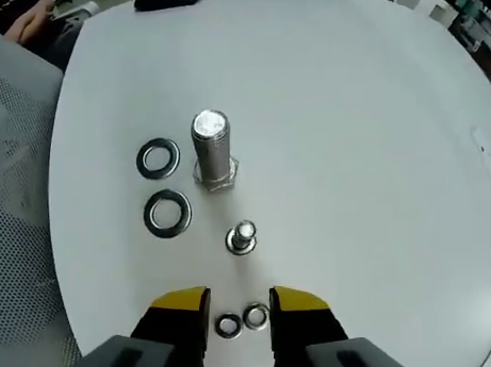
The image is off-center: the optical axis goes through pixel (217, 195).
Q: From the gripper camera's point of view, where exactly is the big threaded stud? Please answer with x, y, z in metres using the axes x right, y down, z forward.
A: (-0.011, -0.021, 0.111)
